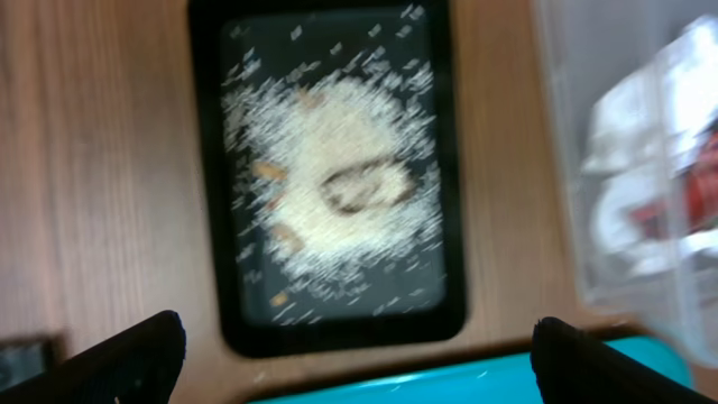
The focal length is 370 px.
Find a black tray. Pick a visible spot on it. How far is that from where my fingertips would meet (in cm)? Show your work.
Where the fingertips would meet: at (357, 332), depth: about 9.5 cm
Black tray: at (375, 320), depth: about 30.6 cm
Forward = object depth - fingertip depth = 30.6 - 9.5 = 21.1 cm
Right of the fingertips: about 1.3 cm
Down from the fingertips: about 6.4 cm
Distance = sqrt(forward^2 + right^2 + down^2) = sqrt(21.1^2 + 1.3^2 + 6.4^2) = 22.1 cm
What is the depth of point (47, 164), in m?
0.286
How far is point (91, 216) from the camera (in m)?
0.290
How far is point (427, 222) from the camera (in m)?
0.304
